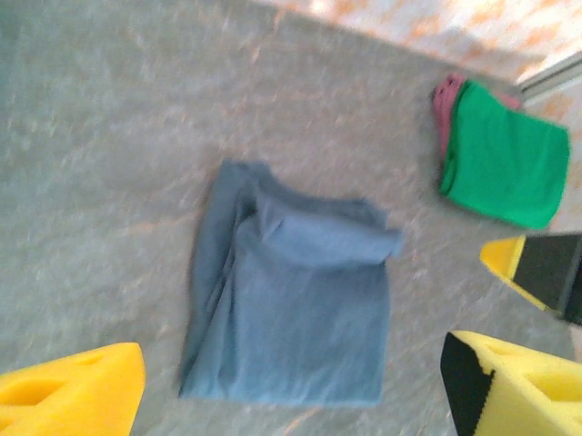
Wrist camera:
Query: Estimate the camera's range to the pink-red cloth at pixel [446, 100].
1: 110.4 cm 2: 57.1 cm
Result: 2
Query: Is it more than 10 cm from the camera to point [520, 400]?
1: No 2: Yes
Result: 1
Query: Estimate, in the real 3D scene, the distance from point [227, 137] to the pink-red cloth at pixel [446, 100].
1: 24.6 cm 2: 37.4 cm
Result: 2
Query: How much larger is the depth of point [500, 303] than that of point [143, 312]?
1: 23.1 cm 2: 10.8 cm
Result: 1
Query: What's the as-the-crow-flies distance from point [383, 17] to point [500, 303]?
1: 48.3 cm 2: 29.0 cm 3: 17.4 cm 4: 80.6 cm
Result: 1
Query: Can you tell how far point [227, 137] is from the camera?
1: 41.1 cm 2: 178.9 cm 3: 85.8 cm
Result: 1
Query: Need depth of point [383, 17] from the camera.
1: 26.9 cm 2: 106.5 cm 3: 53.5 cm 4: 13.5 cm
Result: 3
